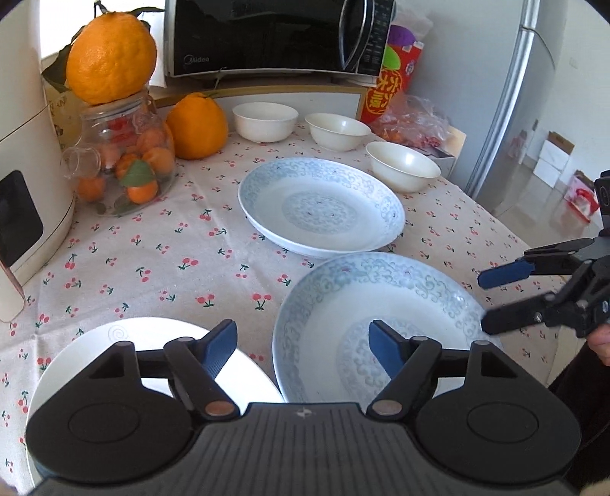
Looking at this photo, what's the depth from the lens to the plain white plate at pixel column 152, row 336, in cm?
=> About 15.8 cm
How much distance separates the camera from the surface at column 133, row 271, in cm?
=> About 22.0 cm
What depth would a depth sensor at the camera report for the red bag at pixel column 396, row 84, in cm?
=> About 74.5 cm
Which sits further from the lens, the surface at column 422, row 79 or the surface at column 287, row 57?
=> The surface at column 422, row 79
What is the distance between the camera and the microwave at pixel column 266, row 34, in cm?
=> About 35.4 cm
